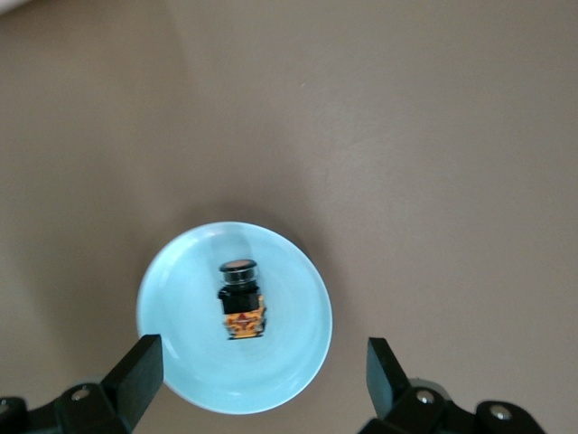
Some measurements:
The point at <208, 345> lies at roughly 34.3 cm from the camera.
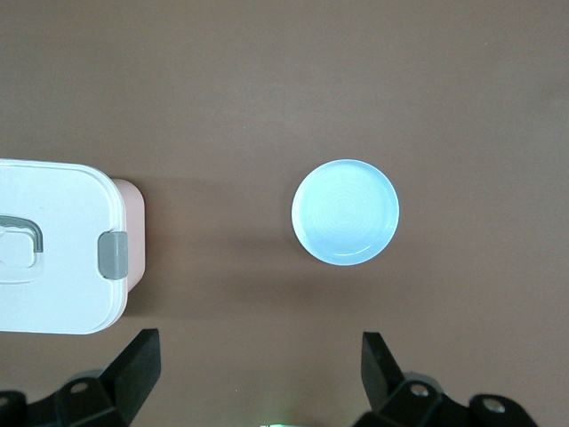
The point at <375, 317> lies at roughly 63.8 cm from the camera.
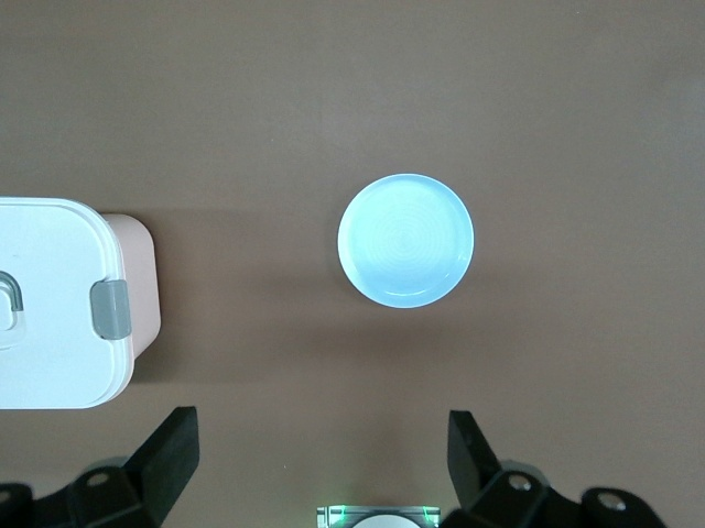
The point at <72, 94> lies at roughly 56.8 cm from the camera.
